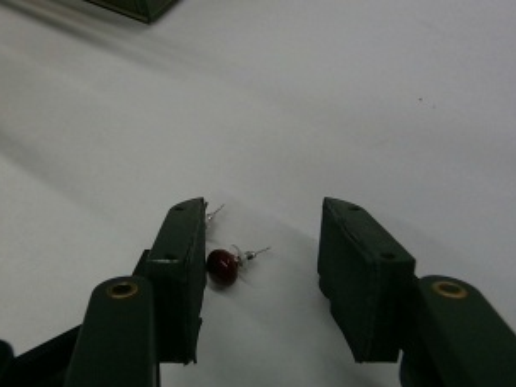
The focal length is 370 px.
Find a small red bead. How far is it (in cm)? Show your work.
Pixel: (221, 265)
Endpoints: (219, 283), (224, 250)
Apparent size = √((224 − 219)² + (283 − 250)²) = 33 px
Actual size ≈ 1.0 cm
Distance from the camera = focal length × actual size ÷ apparent size = 370 × 1.0 ÷ 33 = 11.2 cm
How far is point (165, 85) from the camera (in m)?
0.16
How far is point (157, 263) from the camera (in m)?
0.07
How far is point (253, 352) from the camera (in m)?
0.10
